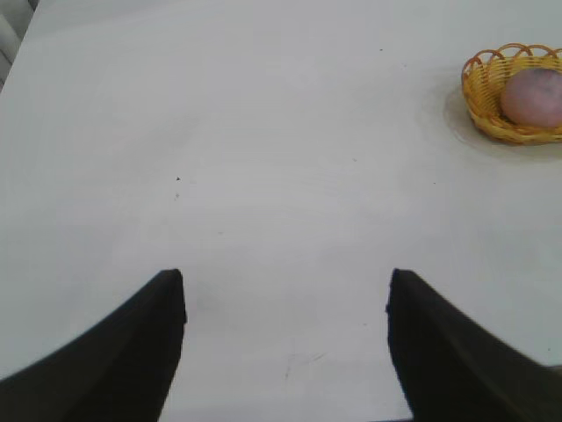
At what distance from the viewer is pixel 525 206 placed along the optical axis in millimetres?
408

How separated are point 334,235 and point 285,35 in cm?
28.3

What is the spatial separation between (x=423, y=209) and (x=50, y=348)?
322 millimetres

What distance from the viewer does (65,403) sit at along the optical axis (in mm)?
63

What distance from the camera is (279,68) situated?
1.703ft

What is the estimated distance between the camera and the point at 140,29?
56.0 cm

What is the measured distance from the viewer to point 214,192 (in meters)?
0.420

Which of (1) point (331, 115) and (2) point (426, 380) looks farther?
(1) point (331, 115)

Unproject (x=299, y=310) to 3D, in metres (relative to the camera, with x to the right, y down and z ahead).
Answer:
(0.010, 0.087, 0.356)

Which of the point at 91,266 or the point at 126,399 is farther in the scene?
the point at 91,266

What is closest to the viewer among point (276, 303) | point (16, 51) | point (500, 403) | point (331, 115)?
point (500, 403)

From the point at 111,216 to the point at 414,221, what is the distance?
268 mm

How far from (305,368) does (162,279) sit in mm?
248

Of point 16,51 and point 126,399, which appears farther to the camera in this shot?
point 16,51

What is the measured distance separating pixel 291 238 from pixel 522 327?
191 millimetres

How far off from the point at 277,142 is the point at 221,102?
8.4 cm

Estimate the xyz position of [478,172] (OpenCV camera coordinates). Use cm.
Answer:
(18.1, -2.5, 43.1)

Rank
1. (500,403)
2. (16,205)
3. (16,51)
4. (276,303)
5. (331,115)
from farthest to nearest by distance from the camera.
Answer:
(16,51), (331,115), (16,205), (276,303), (500,403)

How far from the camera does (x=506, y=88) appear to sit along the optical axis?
0.436 meters

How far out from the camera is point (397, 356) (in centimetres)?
11.5

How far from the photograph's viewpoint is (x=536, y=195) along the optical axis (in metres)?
0.414

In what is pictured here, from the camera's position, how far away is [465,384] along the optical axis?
3.05 inches

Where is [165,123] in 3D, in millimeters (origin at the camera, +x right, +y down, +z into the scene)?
(-125, -78, 470)
